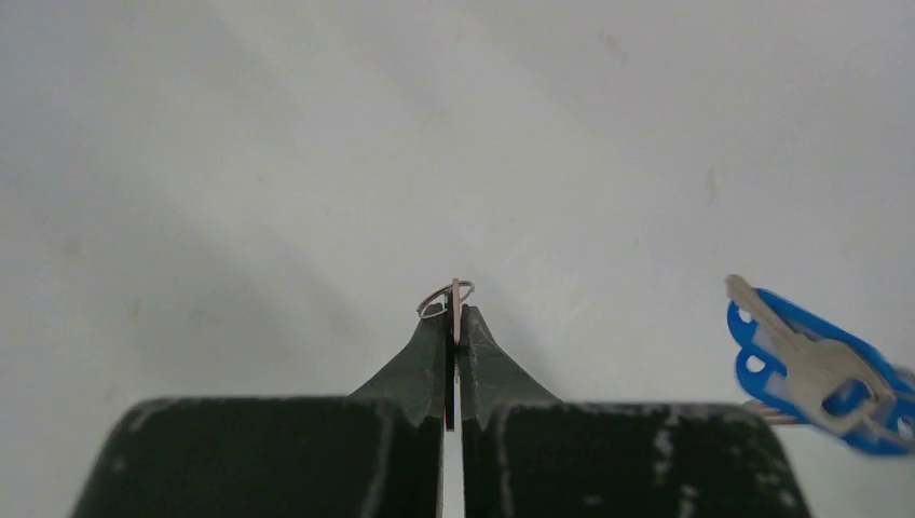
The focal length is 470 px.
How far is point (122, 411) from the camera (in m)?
0.256
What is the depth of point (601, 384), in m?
0.289
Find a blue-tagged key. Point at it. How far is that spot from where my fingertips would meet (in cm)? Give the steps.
Where the fingertips would meet: pixel (455, 319), depth: about 14.9 cm
Blue-tagged key: pixel (811, 365), depth: about 30.5 cm
Forward = object depth - fingertip depth = 30.5 - 14.9 = 15.6 cm
Right of the fingertips: about 23.5 cm
Down from the fingertips: about 5.1 cm
Distance = sqrt(forward^2 + right^2 + down^2) = sqrt(15.6^2 + 23.5^2 + 5.1^2) = 28.7 cm
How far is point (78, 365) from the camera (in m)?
0.256
